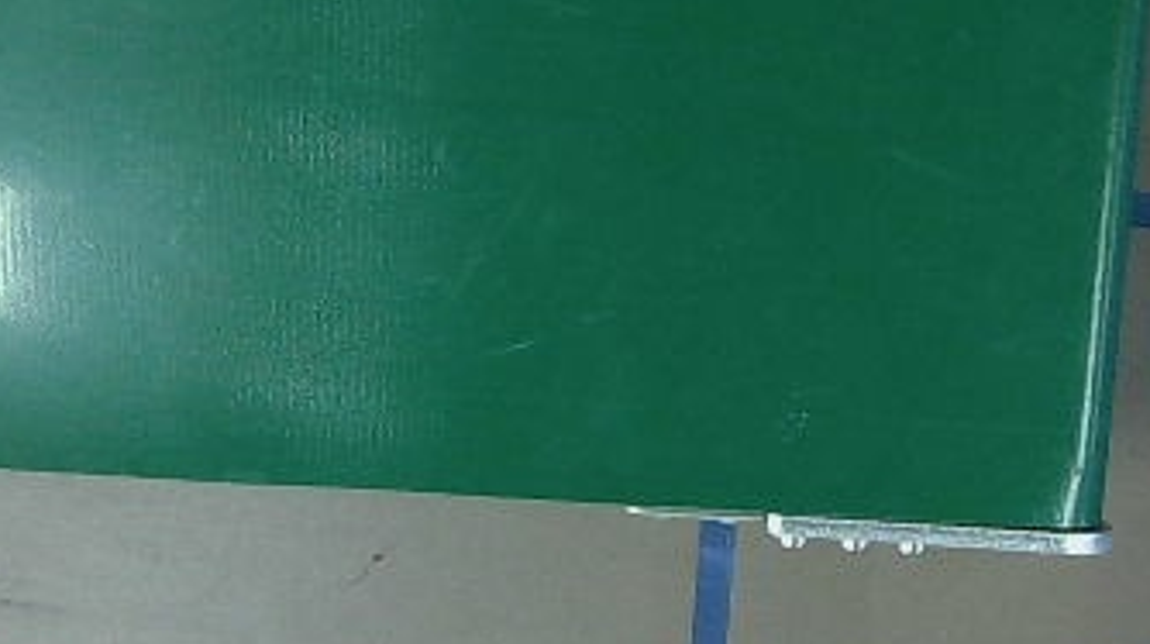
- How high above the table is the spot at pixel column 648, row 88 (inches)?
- Approximately 2.7 inches
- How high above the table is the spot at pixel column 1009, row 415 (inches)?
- Approximately 2.7 inches
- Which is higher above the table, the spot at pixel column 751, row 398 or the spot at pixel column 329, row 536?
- The spot at pixel column 751, row 398
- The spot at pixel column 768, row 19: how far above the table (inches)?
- Approximately 2.7 inches
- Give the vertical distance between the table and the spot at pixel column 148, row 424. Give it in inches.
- Approximately 2.8 inches
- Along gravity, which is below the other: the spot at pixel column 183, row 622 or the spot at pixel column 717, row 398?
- The spot at pixel column 183, row 622
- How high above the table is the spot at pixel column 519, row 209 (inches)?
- Approximately 2.7 inches
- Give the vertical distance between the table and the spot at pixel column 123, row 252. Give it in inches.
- Approximately 2.8 inches
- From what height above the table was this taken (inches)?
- Approximately 16.9 inches
